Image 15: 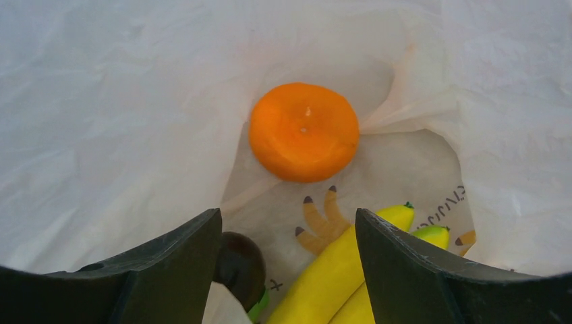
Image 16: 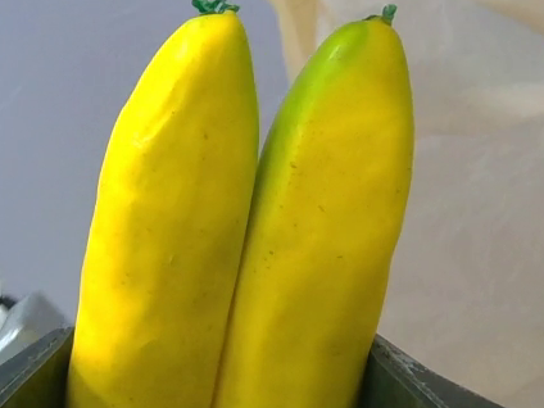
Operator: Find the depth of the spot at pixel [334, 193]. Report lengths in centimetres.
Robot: 10.8
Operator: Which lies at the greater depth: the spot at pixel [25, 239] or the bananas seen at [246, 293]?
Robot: spot at pixel [25, 239]
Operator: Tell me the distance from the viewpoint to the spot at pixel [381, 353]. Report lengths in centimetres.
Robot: 12.1
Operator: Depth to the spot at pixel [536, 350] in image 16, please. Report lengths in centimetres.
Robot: 37.1
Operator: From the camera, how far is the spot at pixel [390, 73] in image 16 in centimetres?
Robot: 11.2
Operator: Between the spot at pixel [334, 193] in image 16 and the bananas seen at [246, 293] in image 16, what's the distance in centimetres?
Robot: 2.6
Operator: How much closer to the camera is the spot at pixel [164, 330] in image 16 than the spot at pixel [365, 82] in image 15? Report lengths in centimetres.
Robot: 16.9
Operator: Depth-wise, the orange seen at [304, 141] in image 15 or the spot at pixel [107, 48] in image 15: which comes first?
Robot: orange seen at [304, 141] in image 15
